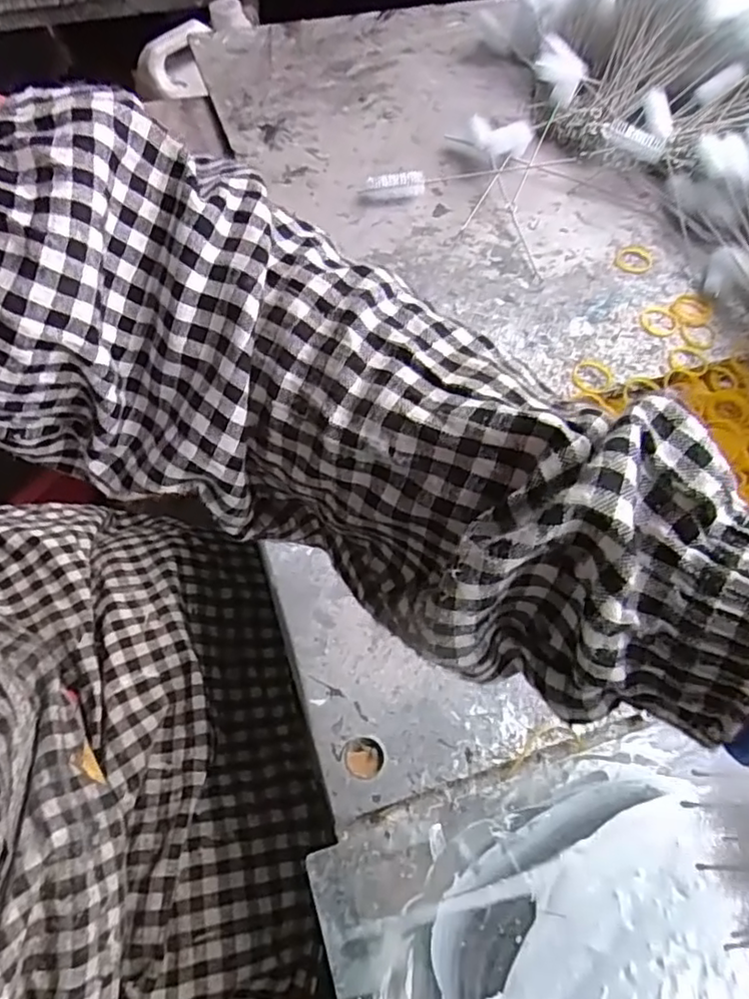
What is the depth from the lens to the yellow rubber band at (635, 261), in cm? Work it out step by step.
Edge pixels: (614, 260), (652, 260)
True span across the view ≈ 3.2 cm
Span in the image = 652 - 614 = 38 px
Focal length ≈ 630 px
Distance from the camera = focal length · true span / span in the image = 630 · 3.2 / 38 = 53.1 cm
